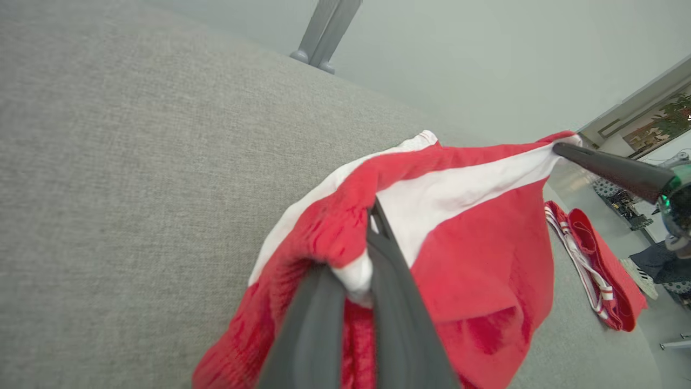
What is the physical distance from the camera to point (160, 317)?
0.343ft

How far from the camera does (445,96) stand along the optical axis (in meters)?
0.729

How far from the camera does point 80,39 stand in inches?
6.19

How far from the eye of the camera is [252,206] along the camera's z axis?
0.498ft

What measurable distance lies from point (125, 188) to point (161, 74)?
0.306 ft

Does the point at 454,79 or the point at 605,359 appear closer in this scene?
the point at 605,359

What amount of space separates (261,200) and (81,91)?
11.5 centimetres

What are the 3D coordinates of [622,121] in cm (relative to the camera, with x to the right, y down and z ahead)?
(343.2, -79.3, 308.8)

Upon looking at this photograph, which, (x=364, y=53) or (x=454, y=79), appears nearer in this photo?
(x=364, y=53)

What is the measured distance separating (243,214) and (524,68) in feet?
2.733

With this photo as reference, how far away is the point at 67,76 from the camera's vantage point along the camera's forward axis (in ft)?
0.455

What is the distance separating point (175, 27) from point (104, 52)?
0.072m

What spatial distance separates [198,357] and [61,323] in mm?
50

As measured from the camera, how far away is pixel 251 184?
15.9cm

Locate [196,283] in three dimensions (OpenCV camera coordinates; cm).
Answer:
(-6.7, 4.4, 11.7)

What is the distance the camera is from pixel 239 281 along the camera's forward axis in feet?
0.415

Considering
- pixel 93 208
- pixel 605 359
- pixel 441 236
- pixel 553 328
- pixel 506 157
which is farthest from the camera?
pixel 605 359

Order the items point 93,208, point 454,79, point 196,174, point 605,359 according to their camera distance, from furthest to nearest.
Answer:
point 454,79 → point 605,359 → point 196,174 → point 93,208

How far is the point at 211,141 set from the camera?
6.39 inches

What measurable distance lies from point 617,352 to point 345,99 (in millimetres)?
451

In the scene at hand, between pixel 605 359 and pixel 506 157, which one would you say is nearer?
pixel 506 157

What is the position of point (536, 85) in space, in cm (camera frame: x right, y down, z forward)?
(55.1, -28.8, 74.2)

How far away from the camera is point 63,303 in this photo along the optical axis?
0.092 m
